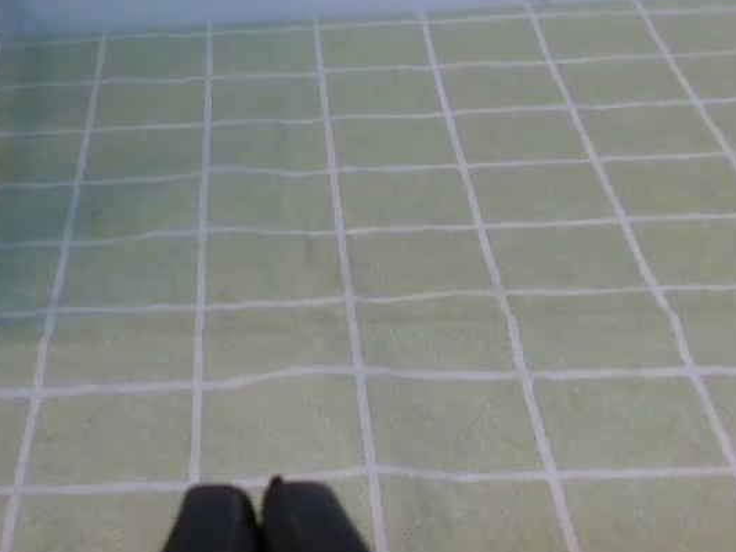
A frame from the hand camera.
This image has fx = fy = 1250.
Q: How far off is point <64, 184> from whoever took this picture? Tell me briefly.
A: About 46 cm.
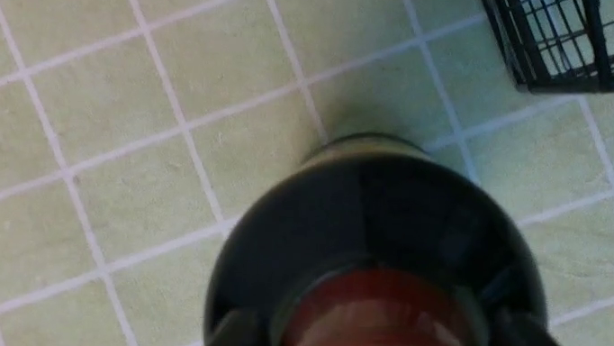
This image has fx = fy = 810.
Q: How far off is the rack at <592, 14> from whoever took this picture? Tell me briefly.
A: About 18 cm.
